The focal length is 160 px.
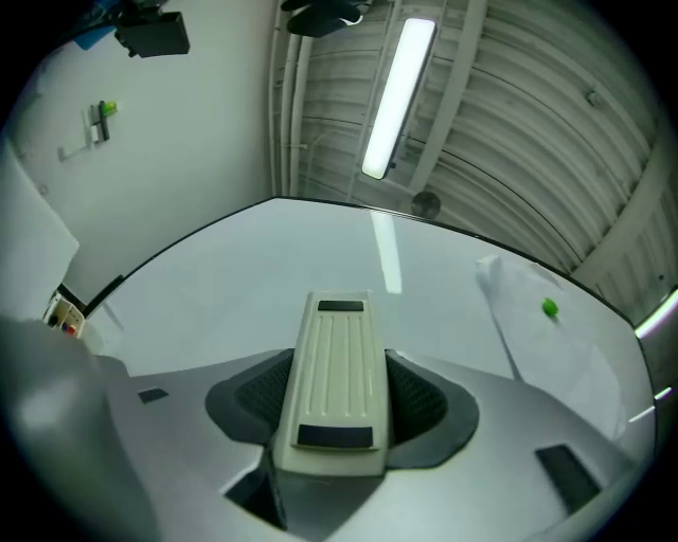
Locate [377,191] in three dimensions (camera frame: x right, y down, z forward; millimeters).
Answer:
(374, -793, 1485)

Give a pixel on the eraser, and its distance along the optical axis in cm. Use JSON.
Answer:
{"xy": [336, 381], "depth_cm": 7.4}

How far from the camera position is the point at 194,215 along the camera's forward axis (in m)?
1.306

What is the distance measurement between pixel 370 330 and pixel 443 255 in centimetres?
19.2

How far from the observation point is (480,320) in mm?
130

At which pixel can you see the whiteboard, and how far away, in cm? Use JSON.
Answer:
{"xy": [266, 265], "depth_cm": 21.9}

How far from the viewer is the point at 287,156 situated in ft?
4.954

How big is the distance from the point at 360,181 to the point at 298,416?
1.780 m

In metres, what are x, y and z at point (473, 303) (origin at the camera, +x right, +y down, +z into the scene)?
(0.147, 0.036, 0.147)

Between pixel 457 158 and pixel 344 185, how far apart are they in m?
1.132

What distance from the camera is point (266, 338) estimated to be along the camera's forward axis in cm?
13.1

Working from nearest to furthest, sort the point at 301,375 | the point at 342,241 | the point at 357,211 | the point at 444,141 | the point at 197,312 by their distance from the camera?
the point at 301,375
the point at 197,312
the point at 342,241
the point at 357,211
the point at 444,141

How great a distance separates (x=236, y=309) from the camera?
0.157 m

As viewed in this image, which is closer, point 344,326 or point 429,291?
point 344,326

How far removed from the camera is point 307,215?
0.369 metres

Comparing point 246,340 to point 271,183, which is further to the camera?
point 271,183

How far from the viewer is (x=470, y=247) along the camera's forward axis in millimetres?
234

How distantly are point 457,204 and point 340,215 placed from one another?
1328 millimetres

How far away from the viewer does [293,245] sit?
0.259m
